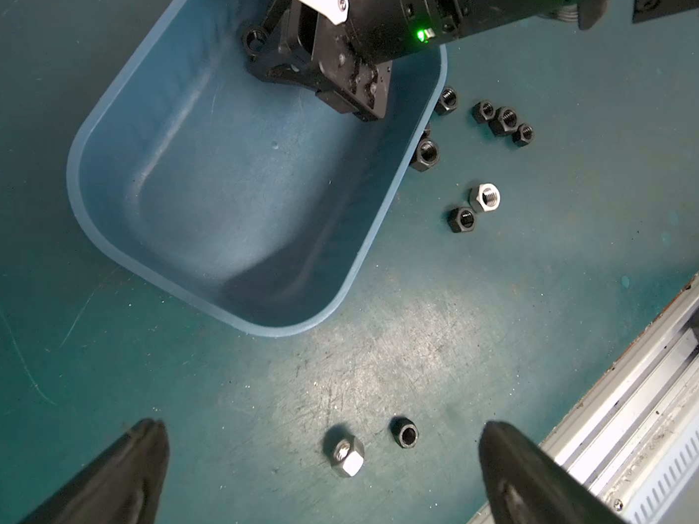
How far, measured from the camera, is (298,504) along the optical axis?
9.73 inches

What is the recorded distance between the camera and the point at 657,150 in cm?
41.8

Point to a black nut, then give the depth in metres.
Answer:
(404, 432), 0.281 metres

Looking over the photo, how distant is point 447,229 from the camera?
1.008 ft

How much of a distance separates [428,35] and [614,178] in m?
0.340

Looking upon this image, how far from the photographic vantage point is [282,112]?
0.837 feet

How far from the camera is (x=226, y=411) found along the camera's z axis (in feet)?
0.760

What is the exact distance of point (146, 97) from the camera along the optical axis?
0.185 m

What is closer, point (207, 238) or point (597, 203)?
point (207, 238)

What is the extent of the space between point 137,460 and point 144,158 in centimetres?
19.4

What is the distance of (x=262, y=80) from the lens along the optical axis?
24.3 cm

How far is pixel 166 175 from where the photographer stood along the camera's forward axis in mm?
222

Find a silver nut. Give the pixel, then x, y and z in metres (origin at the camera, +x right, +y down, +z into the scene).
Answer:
(344,450), at (-0.005, 0.132, 0.254)

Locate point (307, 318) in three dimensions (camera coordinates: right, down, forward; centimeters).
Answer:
(-2.5, 3.0, 19.3)

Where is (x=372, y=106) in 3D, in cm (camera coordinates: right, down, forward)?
(1.3, -8.6, 19.5)

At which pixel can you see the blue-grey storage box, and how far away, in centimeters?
(214, 211), 23.3 centimeters

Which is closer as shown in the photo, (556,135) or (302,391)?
(302,391)

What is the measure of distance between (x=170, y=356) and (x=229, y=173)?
0.127 metres

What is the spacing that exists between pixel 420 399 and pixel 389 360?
0.043 meters
